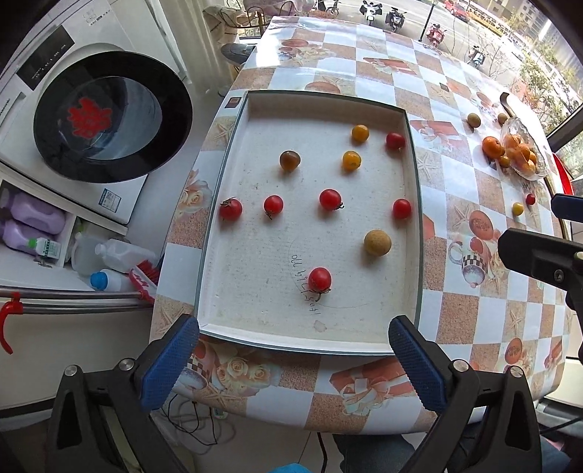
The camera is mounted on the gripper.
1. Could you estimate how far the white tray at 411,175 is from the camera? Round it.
~9 inches.
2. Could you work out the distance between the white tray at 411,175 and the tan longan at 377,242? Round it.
~4 inches.
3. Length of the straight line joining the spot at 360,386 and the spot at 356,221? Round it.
~7 inches.
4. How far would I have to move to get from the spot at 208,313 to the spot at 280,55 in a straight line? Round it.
~17 inches.
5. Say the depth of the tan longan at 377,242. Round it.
~8 inches.
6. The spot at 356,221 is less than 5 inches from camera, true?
No.
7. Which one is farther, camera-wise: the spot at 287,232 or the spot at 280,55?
The spot at 280,55.
